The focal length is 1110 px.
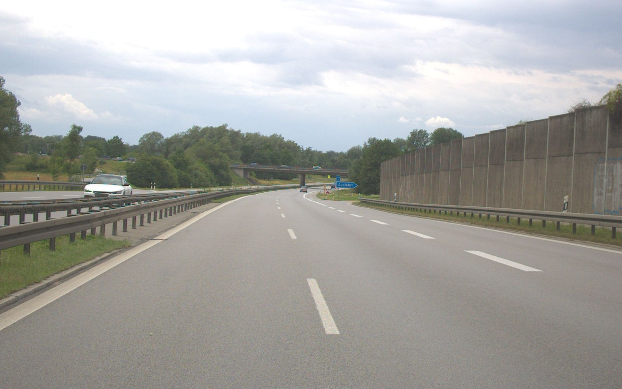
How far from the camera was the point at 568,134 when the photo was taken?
43.1m

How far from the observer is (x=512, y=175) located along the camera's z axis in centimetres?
5325

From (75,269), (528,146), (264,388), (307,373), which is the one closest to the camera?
(264,388)

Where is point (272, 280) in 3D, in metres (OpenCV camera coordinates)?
(-0.56, 1.38, 17.09)

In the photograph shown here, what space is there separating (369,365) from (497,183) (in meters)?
48.6

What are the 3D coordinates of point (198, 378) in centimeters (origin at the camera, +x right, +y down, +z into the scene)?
(-87, 146, 869)

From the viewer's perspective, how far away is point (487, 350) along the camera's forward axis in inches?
406

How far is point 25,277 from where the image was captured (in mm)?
15137

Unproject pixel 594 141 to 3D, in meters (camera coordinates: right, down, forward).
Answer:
(10.15, -1.73, 39.40)

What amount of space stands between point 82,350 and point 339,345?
93.0 inches

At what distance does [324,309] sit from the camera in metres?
13.3

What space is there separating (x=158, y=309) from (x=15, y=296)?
5.83 ft

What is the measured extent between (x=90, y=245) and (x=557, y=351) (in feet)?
43.3

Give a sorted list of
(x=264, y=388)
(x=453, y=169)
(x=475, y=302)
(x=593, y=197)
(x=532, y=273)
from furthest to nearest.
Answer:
1. (x=453, y=169)
2. (x=593, y=197)
3. (x=532, y=273)
4. (x=475, y=302)
5. (x=264, y=388)

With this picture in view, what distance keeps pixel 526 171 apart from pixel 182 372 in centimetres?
4260

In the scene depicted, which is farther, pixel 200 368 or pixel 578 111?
pixel 578 111

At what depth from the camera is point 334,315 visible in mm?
12744

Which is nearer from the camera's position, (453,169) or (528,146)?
(528,146)

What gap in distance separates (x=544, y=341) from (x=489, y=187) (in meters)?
48.5

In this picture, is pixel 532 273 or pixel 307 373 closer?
pixel 307 373

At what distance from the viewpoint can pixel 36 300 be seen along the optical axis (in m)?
13.9

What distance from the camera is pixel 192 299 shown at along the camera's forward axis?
14.4 metres

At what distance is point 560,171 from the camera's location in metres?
44.0
